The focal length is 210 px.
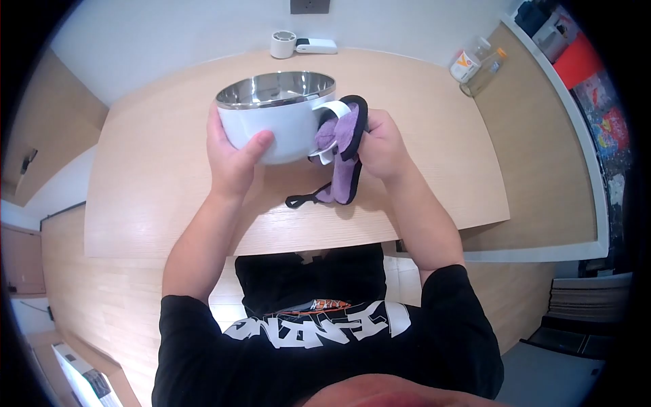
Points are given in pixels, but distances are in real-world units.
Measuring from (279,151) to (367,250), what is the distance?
543 millimetres

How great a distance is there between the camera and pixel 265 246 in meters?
0.331

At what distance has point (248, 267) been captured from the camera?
0.600 metres

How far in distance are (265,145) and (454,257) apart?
1.077 feet

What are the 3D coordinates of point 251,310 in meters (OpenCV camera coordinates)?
(-0.198, 0.273, 0.542)

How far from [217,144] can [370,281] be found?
0.545m

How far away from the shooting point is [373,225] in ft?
1.165

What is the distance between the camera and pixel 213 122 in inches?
8.59

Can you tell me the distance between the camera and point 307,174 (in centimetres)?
36.9

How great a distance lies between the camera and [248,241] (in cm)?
33.0

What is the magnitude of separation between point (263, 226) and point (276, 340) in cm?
18.1

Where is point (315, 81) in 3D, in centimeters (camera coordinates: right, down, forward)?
(-0.5, -18.4, 24.1)

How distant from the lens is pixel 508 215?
15.16 inches

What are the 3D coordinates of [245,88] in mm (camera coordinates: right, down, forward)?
(-98, -170, 226)

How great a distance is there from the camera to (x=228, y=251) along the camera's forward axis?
1.007 ft

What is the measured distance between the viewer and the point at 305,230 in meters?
0.341

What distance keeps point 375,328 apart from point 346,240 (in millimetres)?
153
